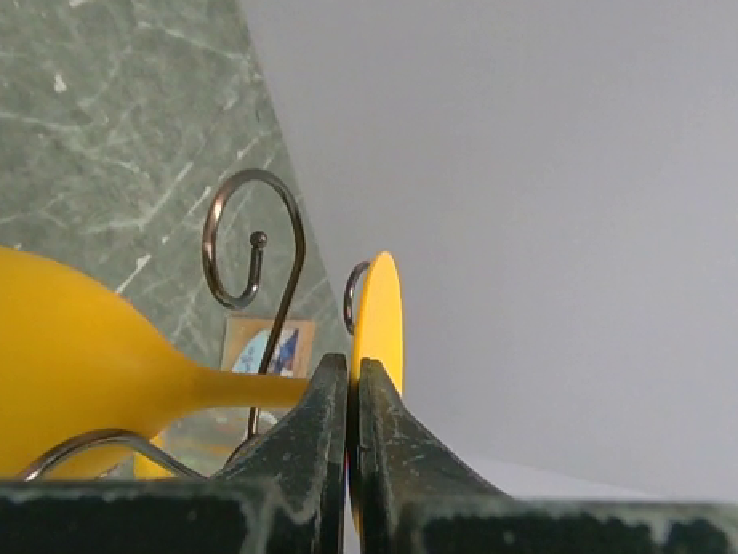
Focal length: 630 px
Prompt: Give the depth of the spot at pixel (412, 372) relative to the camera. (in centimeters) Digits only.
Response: 103.9

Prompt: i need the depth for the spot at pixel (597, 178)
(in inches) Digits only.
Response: 26.7

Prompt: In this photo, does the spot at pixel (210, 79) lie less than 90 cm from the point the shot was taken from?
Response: Yes.

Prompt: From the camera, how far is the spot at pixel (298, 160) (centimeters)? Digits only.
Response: 83.3

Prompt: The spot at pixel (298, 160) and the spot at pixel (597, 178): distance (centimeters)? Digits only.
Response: 37.6

